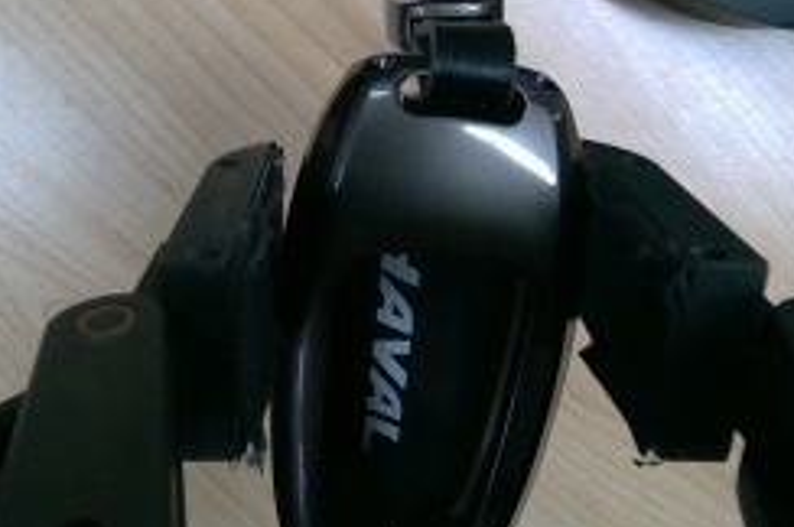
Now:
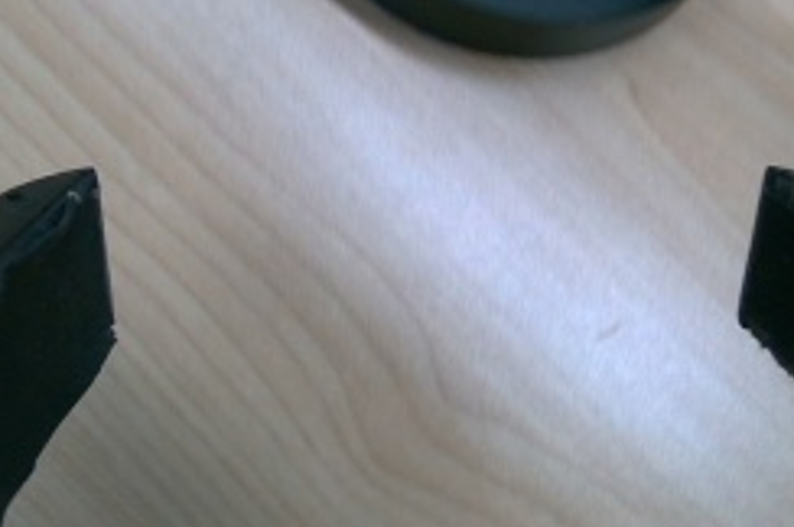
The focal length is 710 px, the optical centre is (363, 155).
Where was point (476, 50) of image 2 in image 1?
[713, 18]
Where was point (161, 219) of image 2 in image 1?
hidden
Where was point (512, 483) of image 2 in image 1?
hidden
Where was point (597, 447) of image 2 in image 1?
hidden
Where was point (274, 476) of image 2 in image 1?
hidden
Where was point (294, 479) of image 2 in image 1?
hidden
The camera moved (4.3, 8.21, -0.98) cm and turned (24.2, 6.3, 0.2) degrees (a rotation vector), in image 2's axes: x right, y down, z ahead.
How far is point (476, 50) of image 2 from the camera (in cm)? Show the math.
Same point in image 1: (713, 18)
Lens distortion: small
Without the rotation = (713, 18) rotated by (-24.2, -6.3, -0.2) degrees = (622, 321)
Disparity in y = 321 - 50 = 271 px
Pixels from centre = 321 - 155 = 166 px
Depth = (focal length · move down - pixels from centre · move ahead) / disparity = (710 · 8.21 - 166 · (-0.98)) / 271 = (5829.1 - (-162.68)) / 271 = 5991.78 / 271 = 22.1 cm
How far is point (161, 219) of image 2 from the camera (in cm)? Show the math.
Same point in image 1: hidden, so can't triangulate
Depth ≈ 20.4 cm
